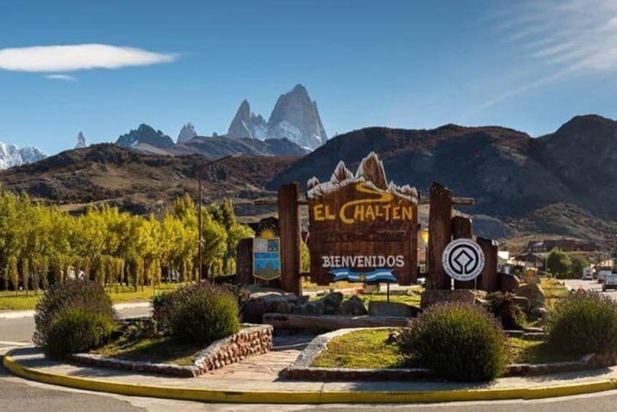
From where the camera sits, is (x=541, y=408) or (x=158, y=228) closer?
(x=541, y=408)

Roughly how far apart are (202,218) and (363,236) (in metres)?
50.7

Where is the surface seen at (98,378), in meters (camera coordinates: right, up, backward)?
(-3.77, -3.10, -13.54)

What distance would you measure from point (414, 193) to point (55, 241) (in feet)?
115

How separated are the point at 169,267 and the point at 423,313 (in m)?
60.8

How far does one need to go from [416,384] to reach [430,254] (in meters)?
9.16

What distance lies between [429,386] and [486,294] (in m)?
8.47

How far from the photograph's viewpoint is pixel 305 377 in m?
13.3

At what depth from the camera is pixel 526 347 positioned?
50.0 feet

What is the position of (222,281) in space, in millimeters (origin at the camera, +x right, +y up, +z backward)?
(-3013, -2667, -26531)

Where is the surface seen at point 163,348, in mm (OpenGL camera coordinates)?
(-2953, -2915, -15391)

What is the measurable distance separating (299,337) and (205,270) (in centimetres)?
5431

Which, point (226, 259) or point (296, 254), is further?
point (226, 259)

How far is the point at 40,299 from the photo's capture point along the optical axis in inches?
701

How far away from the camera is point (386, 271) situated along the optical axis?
2220 cm

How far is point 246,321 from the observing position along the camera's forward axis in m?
21.3

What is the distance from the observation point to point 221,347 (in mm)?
15000

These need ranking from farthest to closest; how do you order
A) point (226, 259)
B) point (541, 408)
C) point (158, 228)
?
point (226, 259) > point (158, 228) > point (541, 408)

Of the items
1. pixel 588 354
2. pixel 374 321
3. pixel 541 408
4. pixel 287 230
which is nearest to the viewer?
pixel 541 408

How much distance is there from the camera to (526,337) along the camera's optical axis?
1644 cm

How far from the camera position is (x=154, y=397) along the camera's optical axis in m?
12.5

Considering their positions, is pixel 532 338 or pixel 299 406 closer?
pixel 299 406

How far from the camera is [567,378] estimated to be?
13070 millimetres
